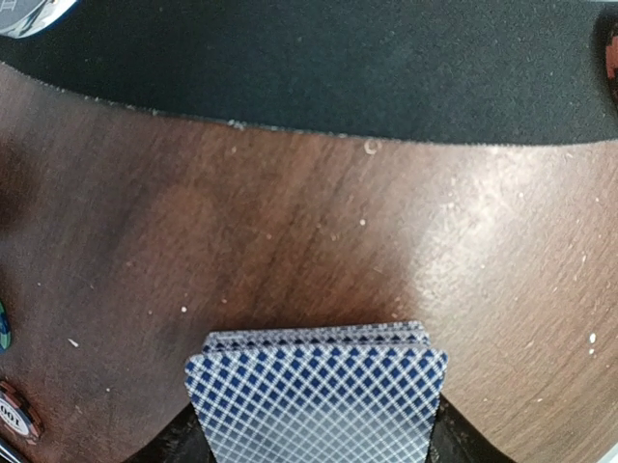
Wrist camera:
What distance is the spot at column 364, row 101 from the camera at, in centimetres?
6.7 cm
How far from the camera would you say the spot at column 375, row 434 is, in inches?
2.9 in
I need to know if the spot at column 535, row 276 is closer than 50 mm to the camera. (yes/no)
no
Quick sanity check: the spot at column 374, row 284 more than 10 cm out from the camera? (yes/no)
no
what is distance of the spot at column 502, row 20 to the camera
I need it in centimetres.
6.0 cm
